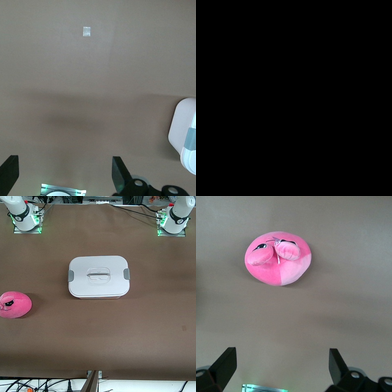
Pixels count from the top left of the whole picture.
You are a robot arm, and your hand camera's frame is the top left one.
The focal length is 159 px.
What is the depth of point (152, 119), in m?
0.593
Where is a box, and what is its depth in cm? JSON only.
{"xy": [190, 137], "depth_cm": 44.7}
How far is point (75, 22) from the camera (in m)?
0.516
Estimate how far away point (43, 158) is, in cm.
65.1
